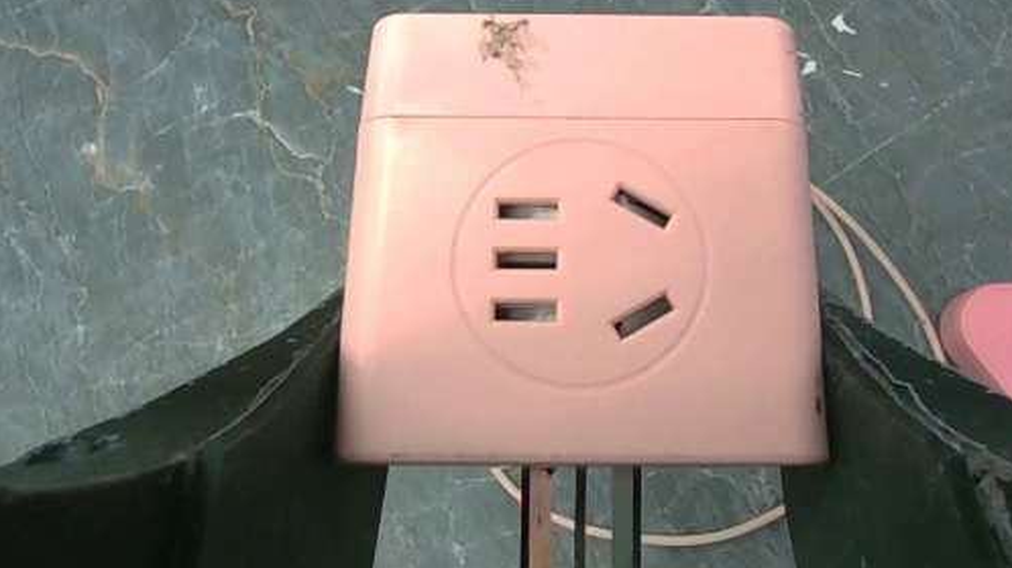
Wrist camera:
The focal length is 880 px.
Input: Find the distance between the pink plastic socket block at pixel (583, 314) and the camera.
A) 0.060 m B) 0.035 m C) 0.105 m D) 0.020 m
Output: C
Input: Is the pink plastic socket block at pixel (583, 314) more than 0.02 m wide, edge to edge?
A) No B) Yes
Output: B
